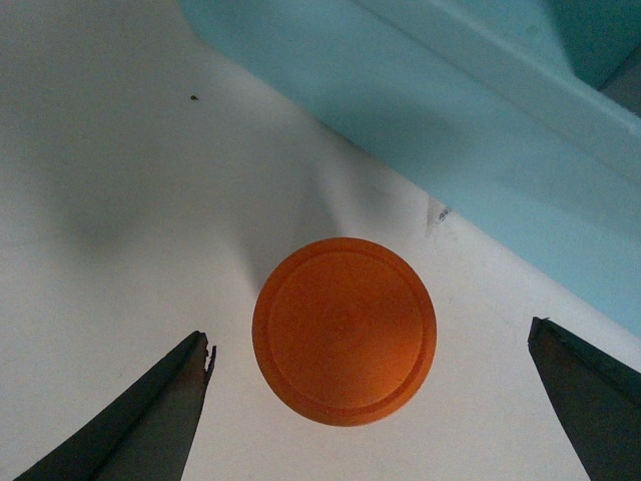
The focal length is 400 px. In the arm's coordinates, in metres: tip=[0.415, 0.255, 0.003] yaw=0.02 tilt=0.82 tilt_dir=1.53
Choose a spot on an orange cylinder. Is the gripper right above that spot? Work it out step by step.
Orange cylinder: at (344, 332)
Going straight down, the gripper lands at: (352, 334)
Gap right in the picture ≈ -0.002 m
Gap up in the picture ≈ 0.001 m
Picture right, in the arm's axes = (cos(yaw), sin(yaw)) = (cos(0.02), sin(0.02)) = (1.000, 0.020)
Picture up, in the arm's axes = (-sin(yaw), cos(yaw)) = (-0.020, 1.000)
Move = gap right * picture right + gap up * picture up = -0.002 * (1.000, 0.020) + 0.001 * (-0.020, 1.000) = (-0.002, 0.001) m
New position = tip + move = (0.415, 0.255) + (-0.002, 0.001) = (0.413, 0.256) m
Length of the move = sqrt((-0.002)^2 + 0.001^2) = 0.002 m
Lined up (within 0.02 m)? 0.002 < 0.02, so yes
